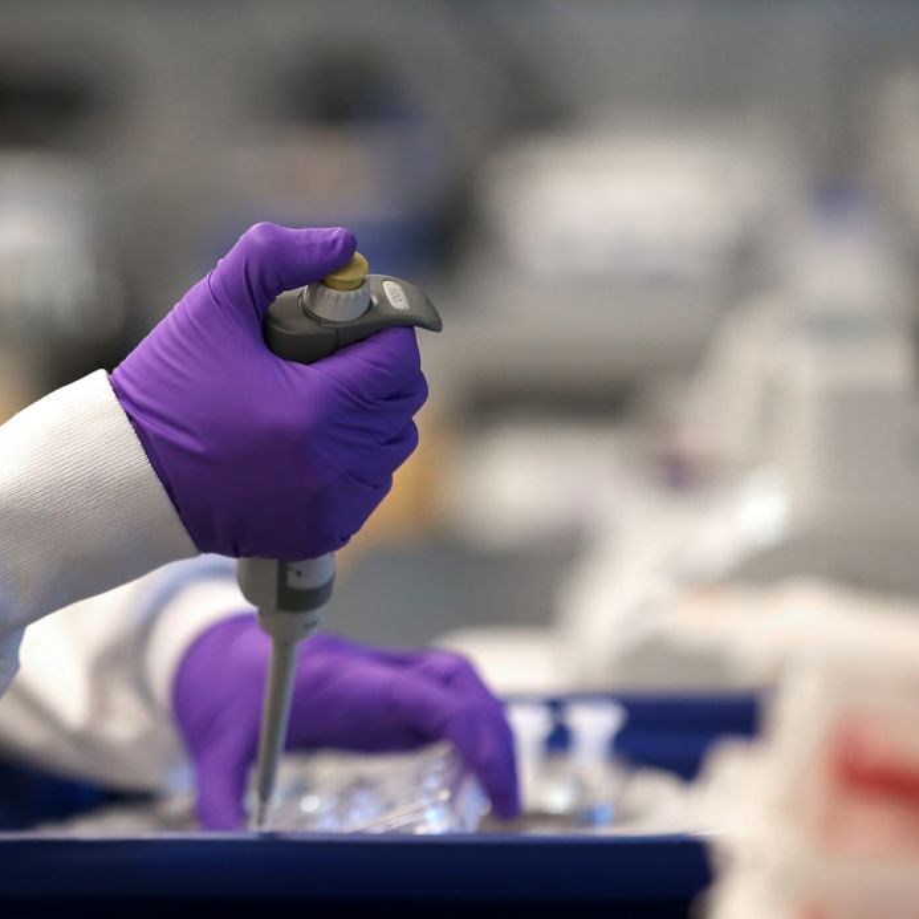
Operator: Which is further off, the surface at 443,741 or the surface at 856,740? Answer in JSON.
Robot: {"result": "surface at 443,741"}
Operator: does the camera sit more than 200 cm from the blue tray
Answer in JSON.
Robot: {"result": false}
Operator: Tell me the distance from the camera to the micropipette. Give it in centimeters. Answer in JSON.
Robot: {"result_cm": 106}
Operator: From where this photo was taken, how far away is the purple nitrile glove at 332,711, in centimeters? Answer in JSON.
Robot: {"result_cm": 121}
Operator: Say how far the surface at 73,411 is from the micropipette at 314,576. Give it in centimeters. Answer in JSON.
Robot: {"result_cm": 13}
